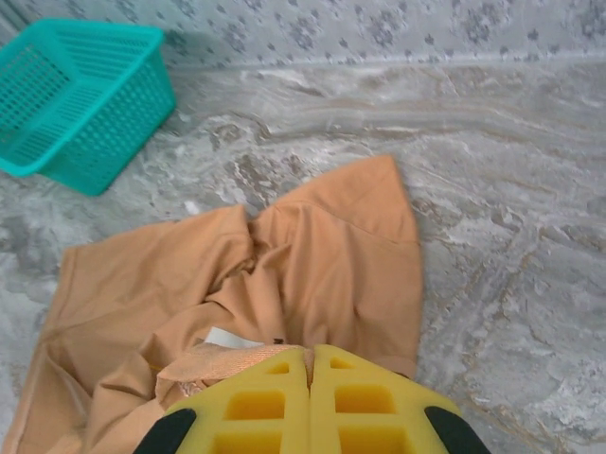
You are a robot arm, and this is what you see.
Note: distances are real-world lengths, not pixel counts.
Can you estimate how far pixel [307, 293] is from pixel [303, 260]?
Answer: 3.1 centimeters
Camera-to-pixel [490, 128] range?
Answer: 39.2 centimeters
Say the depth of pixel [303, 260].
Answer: 35.2 centimeters
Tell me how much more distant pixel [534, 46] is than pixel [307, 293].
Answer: 8.8 centimeters
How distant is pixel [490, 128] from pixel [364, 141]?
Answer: 13.5 centimeters
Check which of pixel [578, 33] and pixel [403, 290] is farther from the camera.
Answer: Pixel [578, 33]
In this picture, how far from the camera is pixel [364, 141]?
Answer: 43.1 centimeters
